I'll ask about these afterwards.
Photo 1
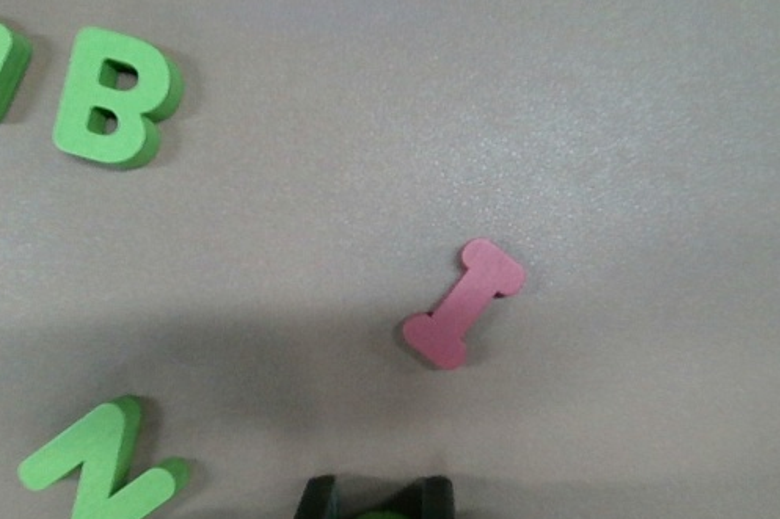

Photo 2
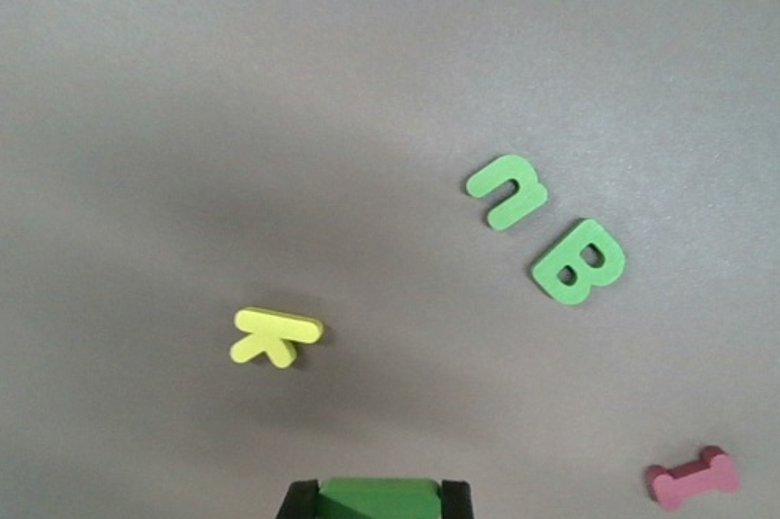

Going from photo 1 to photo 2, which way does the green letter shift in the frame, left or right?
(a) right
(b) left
(a)
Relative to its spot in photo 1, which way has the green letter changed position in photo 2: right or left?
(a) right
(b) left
(a)
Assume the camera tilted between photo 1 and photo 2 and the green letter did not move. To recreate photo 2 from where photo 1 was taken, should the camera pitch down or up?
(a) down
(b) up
(b)
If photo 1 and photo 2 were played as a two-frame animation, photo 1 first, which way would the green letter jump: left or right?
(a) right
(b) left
(a)
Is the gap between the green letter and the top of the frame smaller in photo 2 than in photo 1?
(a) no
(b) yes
(a)
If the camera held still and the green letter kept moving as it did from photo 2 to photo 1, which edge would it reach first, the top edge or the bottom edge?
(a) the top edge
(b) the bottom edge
(a)
